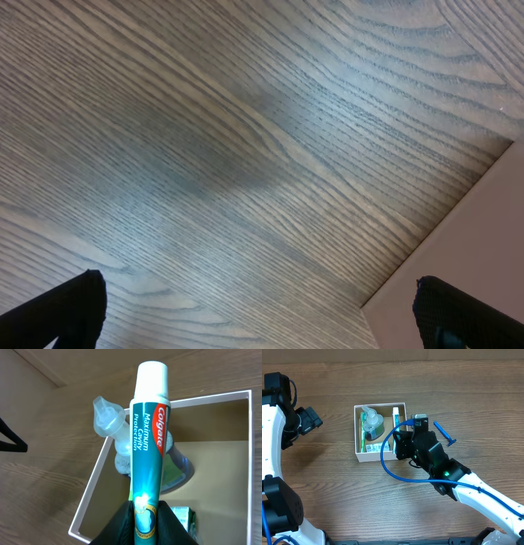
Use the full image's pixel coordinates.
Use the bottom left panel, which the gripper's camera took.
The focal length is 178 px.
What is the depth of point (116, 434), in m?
0.183
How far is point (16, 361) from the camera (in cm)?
70.8
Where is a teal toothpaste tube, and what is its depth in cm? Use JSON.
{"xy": [148, 447], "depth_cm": 7.8}
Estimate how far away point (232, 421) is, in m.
0.231
